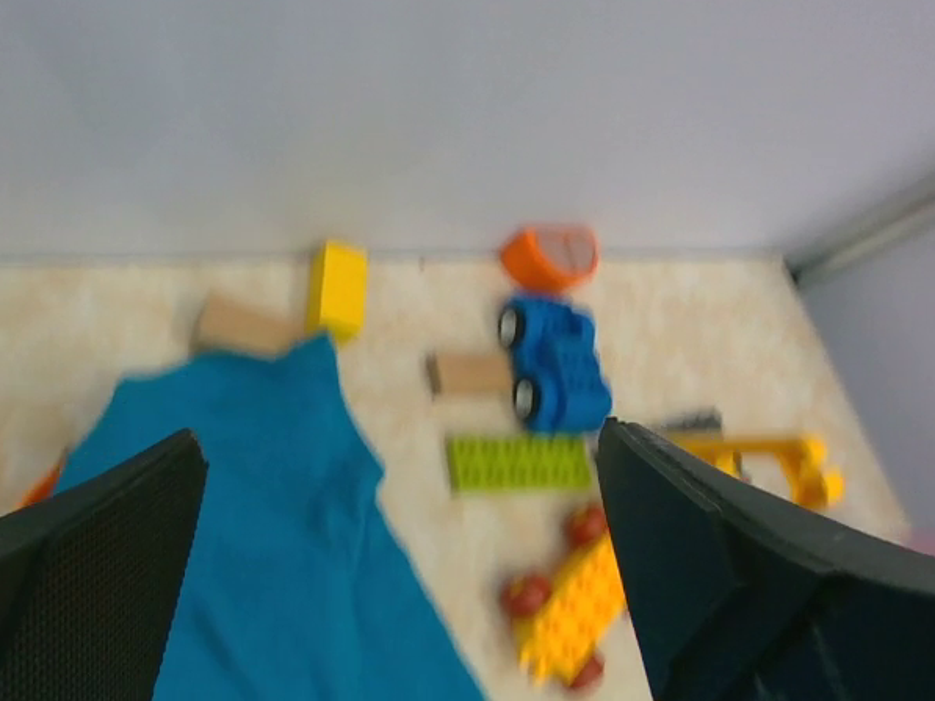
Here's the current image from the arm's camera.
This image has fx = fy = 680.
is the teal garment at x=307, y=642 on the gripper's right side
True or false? false
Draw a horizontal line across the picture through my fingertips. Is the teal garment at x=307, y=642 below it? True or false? true
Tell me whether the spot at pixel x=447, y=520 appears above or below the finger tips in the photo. below
